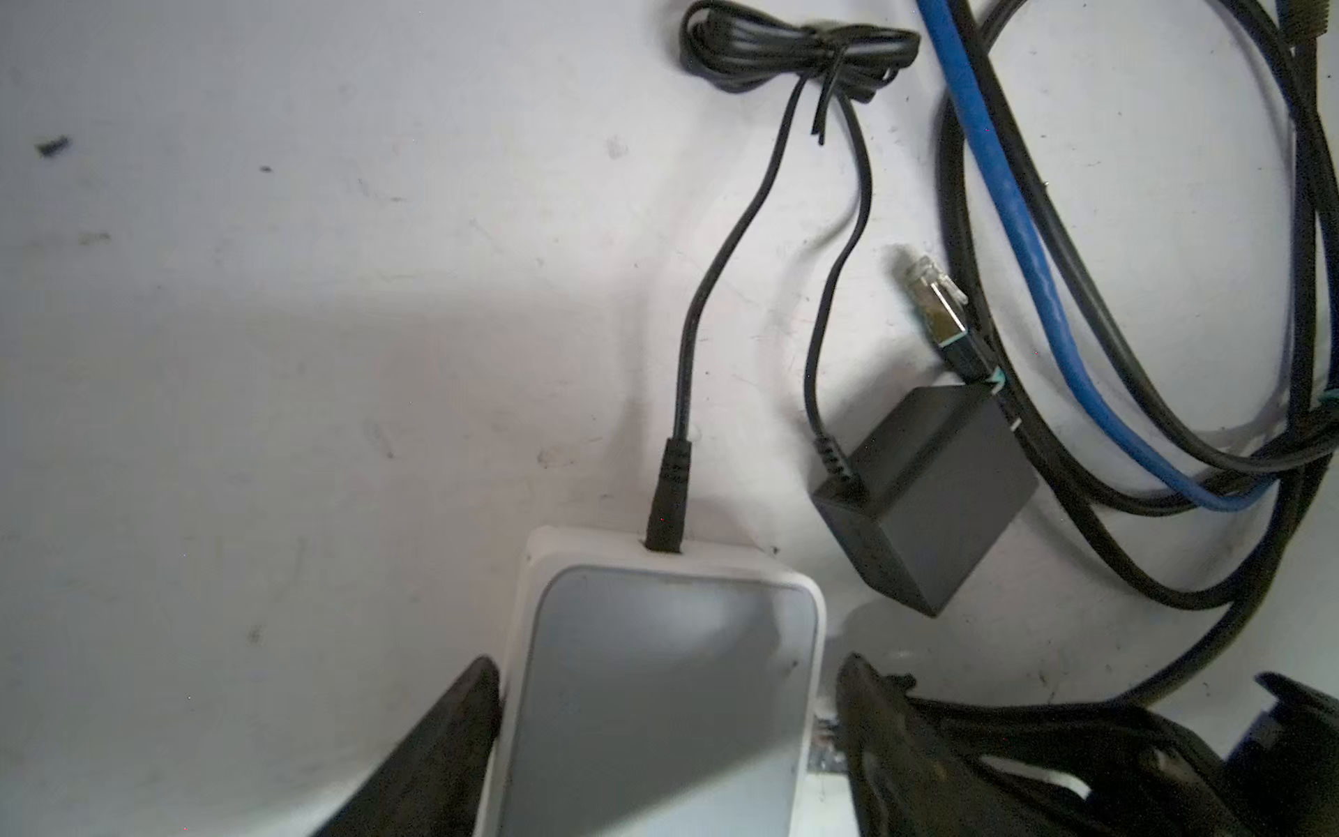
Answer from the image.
Tell me the width of the black power adapter at (946, 483) in the real world. (Unit: centimetres) Round it.
5 cm
Please report the distance between the lens and the black power adapter at (946, 483). (Unit: centimetres) Round it.
12 cm
